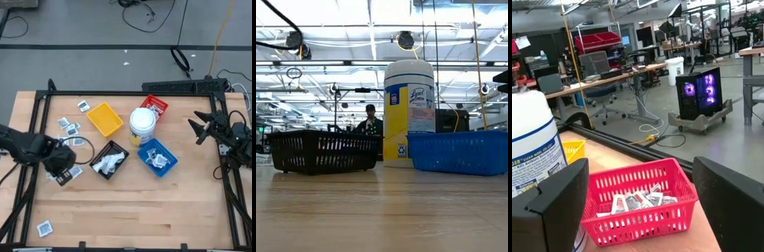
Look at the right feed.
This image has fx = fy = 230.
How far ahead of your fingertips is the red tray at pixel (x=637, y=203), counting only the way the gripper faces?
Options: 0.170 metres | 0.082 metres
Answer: 0.170 metres
